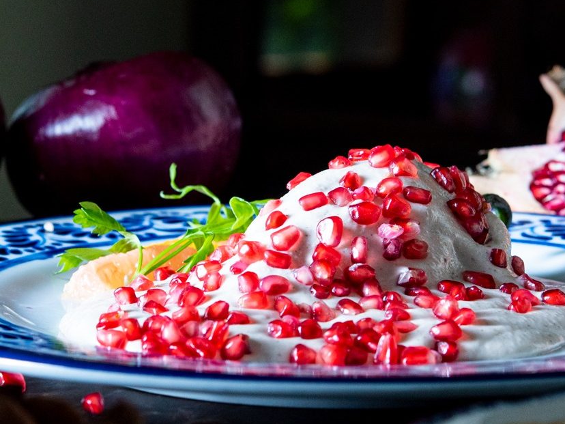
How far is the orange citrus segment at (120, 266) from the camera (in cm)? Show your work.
Edges: (61, 297), (194, 249)
Actual size ≈ 6.1 cm
Size in pixels = sqrt((194 - 61)^2 + (297 - 249)^2) = 141 px
Focal length ≈ 1850 px
Distance = focal length * actual size / size in pixels = 1850 * 6.1 / 141 = 80.0 cm
